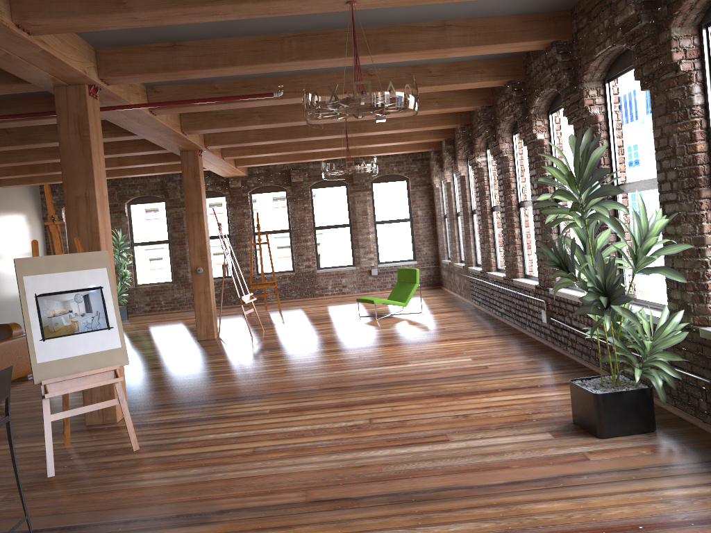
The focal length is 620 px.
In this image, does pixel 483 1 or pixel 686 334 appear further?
pixel 483 1

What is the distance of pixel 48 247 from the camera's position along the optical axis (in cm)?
1467

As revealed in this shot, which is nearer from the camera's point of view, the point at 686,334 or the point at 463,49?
the point at 686,334

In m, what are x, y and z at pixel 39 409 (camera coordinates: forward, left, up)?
(6.33, 3.26, -1.77)

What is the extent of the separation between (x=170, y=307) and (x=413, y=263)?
594cm

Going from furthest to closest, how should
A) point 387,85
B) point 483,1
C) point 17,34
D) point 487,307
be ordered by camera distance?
1. point 487,307
2. point 483,1
3. point 17,34
4. point 387,85

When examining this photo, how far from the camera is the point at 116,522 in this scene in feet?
11.6

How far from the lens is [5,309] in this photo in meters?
12.7

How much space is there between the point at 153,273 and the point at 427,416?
11354mm

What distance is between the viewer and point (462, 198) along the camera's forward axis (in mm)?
11547

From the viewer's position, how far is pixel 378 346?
810 centimetres

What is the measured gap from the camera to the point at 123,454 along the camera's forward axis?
468 centimetres

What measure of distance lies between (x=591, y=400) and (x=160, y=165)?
10.7m

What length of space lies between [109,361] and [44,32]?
247 cm

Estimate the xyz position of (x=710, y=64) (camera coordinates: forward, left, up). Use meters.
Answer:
(4.04, -2.33, 1.14)

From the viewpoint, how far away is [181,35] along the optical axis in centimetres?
539

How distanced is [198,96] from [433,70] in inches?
107

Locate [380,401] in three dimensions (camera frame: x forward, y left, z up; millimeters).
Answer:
(5508, -221, -1464)

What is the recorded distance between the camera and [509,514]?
3192mm

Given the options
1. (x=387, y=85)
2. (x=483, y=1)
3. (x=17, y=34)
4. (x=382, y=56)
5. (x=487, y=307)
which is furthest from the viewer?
(x=487, y=307)

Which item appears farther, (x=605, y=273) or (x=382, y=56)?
(x=382, y=56)

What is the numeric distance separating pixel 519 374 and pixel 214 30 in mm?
4276

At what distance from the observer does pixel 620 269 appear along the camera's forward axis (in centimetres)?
556
